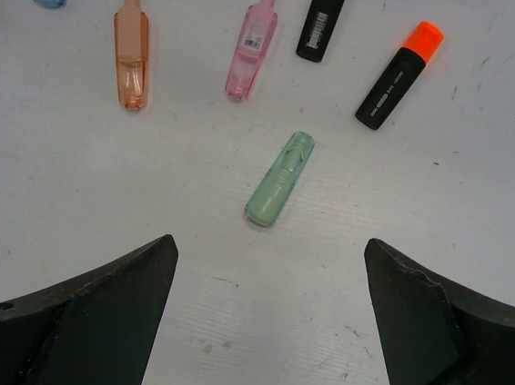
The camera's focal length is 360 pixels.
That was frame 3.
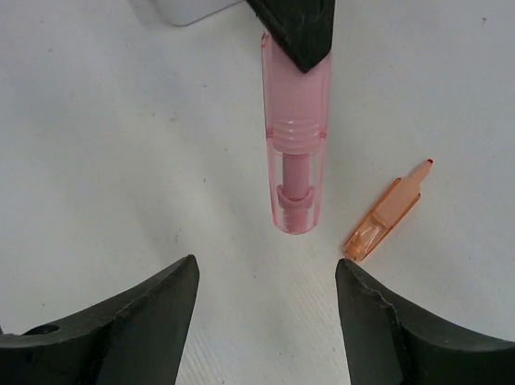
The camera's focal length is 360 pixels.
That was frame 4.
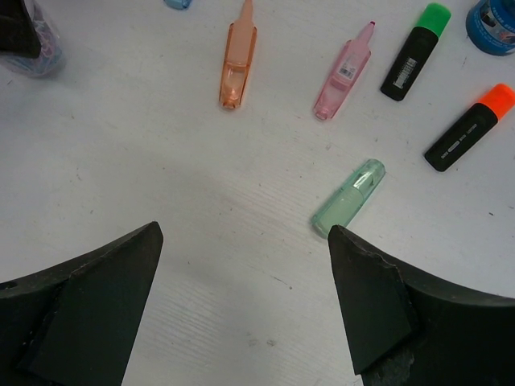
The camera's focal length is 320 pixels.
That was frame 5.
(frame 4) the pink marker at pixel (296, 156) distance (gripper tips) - 1.8 in
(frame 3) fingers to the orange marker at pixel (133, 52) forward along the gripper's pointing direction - 8.0 in
